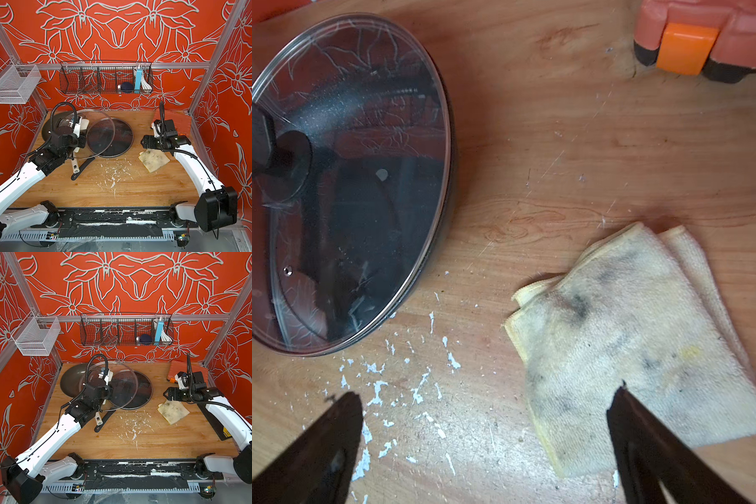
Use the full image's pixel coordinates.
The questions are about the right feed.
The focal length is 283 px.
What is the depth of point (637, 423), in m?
0.072
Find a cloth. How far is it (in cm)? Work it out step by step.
Pixel: (629, 348)
Edge pixels: (527, 407), (729, 316)
Span in the image = √((729 - 527)² + (407 - 316)²) = 222 px
Physical span ≈ 16.8 cm
Distance from the camera = focal length × physical span / span in the image = 283 × 16.8 / 222 = 21.4 cm
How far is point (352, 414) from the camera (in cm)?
9.6
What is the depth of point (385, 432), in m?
0.307
